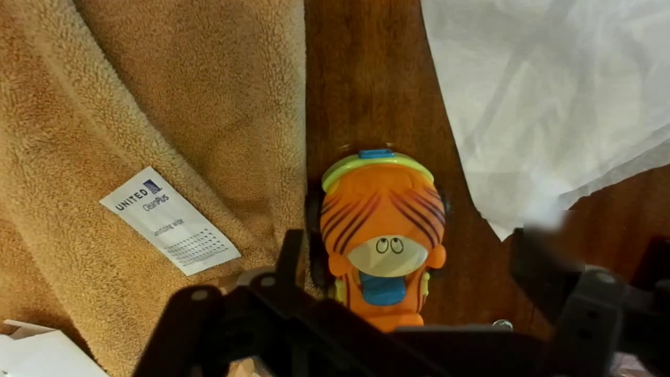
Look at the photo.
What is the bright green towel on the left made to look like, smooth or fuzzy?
The towel on the left is tan rather than green, and it looks fuzzy.

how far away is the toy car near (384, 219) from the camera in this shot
21.7 cm

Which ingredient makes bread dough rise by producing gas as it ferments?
Yeast

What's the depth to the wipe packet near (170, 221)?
24.8 cm

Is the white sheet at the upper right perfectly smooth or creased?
It is creased.

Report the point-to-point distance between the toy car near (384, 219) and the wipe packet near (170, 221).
13.8 cm

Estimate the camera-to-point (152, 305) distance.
28.8 cm

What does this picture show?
A robot gripper is over a dark wooden surface holding an orange toy with a cartoon face, a tan fuzzy towel with a small United wipe packet on it, and a sheet of thin white material.

